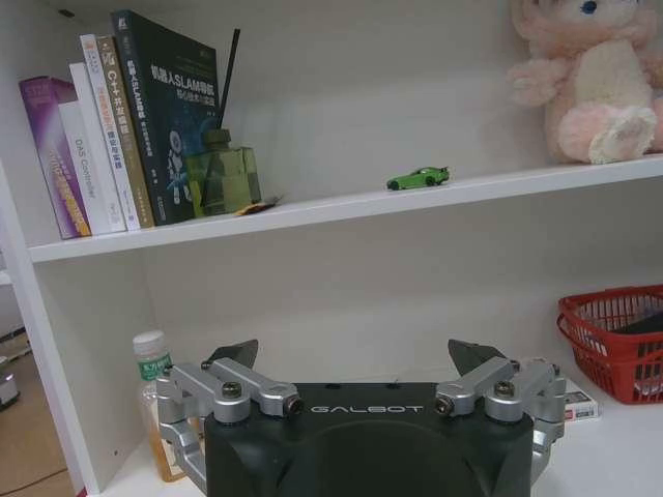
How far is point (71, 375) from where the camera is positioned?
531mm

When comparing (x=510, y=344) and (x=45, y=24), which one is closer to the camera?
(x=45, y=24)

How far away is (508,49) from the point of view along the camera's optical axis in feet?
2.088

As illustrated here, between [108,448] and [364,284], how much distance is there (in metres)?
0.465

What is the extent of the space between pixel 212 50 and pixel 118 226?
1.060ft

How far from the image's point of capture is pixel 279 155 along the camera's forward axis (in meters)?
0.687

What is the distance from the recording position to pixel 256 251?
0.721m

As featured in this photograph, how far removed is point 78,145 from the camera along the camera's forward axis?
518mm

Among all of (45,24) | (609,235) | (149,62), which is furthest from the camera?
(609,235)

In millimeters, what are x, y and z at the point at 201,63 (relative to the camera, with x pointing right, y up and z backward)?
(-202, 292, -621)

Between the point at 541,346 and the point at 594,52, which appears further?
the point at 541,346

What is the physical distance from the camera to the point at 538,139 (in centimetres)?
66.2

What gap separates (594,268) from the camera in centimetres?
70.0

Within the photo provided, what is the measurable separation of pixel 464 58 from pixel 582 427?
0.569 metres

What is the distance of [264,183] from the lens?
697mm

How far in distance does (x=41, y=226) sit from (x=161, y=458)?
0.345 m

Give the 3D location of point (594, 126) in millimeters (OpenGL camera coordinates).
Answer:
(310, 151, -479)

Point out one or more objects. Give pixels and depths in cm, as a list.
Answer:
- green toy car [420, 179]: 52.4 cm
- green-capped bottles [153, 364]: 54.1 cm
